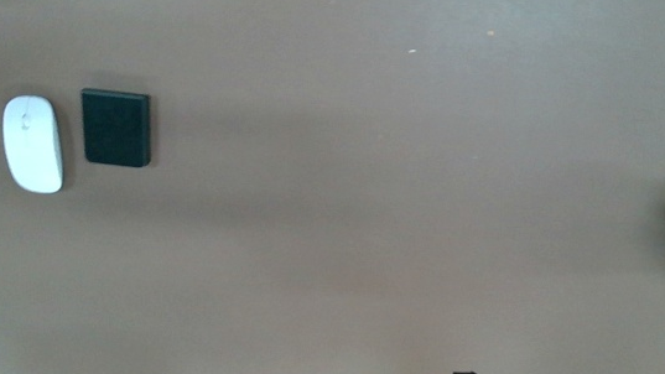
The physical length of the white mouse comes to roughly 11 cm.
